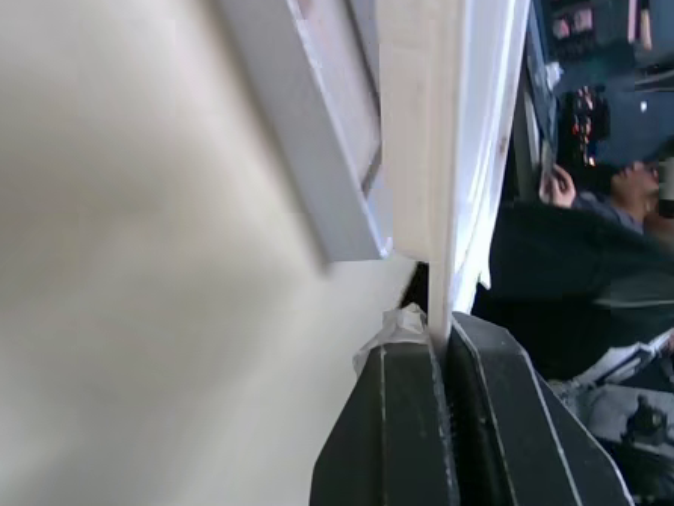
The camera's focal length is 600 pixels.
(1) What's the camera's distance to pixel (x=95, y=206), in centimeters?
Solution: around 13.1 cm
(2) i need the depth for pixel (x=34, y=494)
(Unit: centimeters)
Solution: around 11.7 cm
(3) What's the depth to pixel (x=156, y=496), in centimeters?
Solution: around 14.5 cm
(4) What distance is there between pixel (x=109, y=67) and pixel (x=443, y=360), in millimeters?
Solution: around 100 mm
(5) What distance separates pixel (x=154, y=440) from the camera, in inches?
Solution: around 5.7 in
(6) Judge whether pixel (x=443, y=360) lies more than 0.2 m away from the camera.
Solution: no
